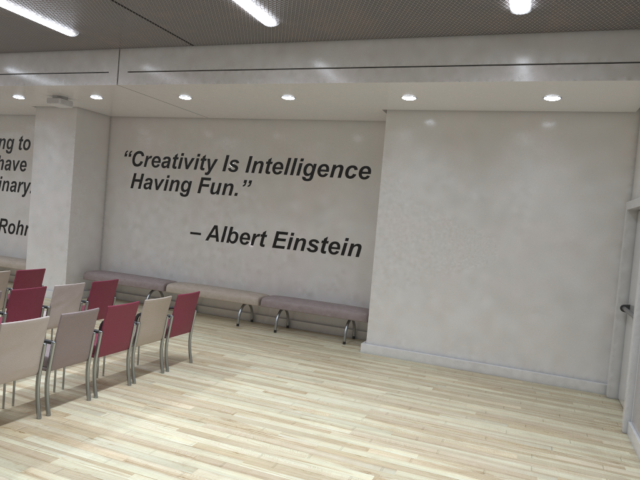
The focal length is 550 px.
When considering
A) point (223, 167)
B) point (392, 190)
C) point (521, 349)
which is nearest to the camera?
point (521, 349)

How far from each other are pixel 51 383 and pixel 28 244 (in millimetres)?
5750

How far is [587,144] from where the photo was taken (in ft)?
23.0

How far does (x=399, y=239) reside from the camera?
7.88m

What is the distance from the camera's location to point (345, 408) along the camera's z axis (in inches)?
220

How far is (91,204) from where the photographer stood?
1052 centimetres

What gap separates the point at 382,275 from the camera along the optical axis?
7.97 meters

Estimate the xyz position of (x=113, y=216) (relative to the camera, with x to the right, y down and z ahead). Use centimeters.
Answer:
(-401, -47, 1077)

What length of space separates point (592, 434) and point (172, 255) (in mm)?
7451

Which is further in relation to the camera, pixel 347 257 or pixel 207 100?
pixel 347 257

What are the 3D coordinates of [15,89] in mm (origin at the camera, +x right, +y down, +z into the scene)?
(-4772, -2377, 8699)

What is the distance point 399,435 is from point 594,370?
340 centimetres

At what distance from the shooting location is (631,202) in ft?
21.0

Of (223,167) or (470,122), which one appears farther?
(223,167)

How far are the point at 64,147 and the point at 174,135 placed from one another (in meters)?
1.97

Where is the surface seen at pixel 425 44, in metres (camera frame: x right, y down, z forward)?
(1.18, -2.19, 6.20)

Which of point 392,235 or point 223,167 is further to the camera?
point 223,167

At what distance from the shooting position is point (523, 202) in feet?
23.9

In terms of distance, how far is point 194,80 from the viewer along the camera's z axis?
23.9 ft

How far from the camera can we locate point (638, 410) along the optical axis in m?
5.25

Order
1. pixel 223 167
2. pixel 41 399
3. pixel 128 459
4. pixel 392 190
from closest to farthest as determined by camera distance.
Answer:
pixel 128 459 → pixel 41 399 → pixel 392 190 → pixel 223 167

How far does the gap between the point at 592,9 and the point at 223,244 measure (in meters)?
6.76

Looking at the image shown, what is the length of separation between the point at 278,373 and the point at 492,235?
3349mm
